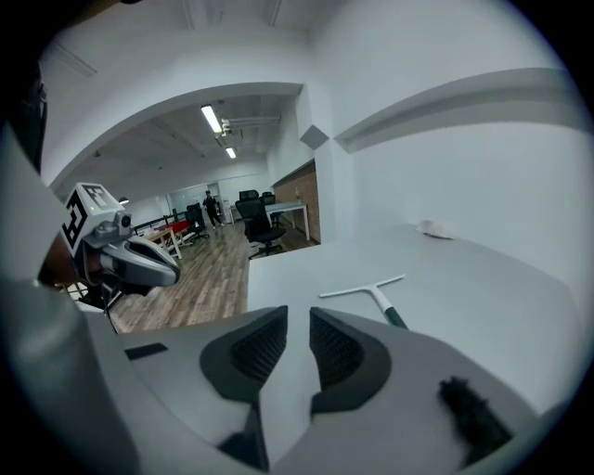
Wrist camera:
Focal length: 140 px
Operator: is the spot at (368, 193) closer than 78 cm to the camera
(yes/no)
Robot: No.
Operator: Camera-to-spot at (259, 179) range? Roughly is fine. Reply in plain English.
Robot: The camera is separated from the spot at (259, 179) by 541 cm.
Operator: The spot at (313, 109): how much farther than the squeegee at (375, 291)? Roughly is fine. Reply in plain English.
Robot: Depth-wise, the spot at (313, 109) exceeds the squeegee at (375, 291) by 74 cm.
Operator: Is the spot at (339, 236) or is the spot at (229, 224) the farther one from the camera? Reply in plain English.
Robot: Of the spot at (339, 236) and the spot at (229, 224), the one farther from the camera is the spot at (229, 224).
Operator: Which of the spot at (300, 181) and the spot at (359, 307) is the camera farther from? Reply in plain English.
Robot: Of the pair the spot at (300, 181) and the spot at (359, 307), the one farther out is the spot at (300, 181).
